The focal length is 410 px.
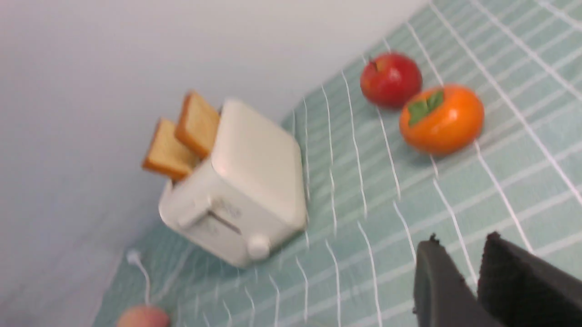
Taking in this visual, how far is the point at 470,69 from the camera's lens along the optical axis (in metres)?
0.519

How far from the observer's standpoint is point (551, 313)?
0.089 metres

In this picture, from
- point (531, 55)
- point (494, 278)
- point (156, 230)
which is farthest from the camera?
point (156, 230)

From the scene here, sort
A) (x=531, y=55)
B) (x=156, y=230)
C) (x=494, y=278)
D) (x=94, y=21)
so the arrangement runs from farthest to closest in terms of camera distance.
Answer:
(x=156, y=230) → (x=94, y=21) → (x=531, y=55) → (x=494, y=278)

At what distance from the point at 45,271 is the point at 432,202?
3.505ft

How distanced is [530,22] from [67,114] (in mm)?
801

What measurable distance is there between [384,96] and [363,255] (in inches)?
8.33

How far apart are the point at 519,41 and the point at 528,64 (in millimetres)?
50

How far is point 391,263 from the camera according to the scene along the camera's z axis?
416mm

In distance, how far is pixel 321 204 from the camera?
1.871ft

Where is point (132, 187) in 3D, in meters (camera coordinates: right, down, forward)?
(-0.369, 0.046, 0.950)

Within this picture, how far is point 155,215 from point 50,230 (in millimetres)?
260

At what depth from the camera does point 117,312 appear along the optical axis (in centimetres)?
87.7

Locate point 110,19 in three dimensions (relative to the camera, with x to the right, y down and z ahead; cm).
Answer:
(-31.6, -25.5, 71.4)

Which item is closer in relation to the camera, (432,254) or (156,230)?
(432,254)

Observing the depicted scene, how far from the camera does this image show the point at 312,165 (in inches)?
25.71

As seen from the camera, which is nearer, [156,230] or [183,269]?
[183,269]

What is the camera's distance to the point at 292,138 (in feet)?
2.331

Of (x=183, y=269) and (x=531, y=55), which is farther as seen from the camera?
(x=183, y=269)

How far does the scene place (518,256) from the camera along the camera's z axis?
0.352 feet

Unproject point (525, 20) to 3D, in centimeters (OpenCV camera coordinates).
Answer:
(28.1, -17.8, 50.0)

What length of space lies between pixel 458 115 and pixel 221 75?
497 millimetres

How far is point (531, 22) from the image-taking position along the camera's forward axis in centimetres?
49.2
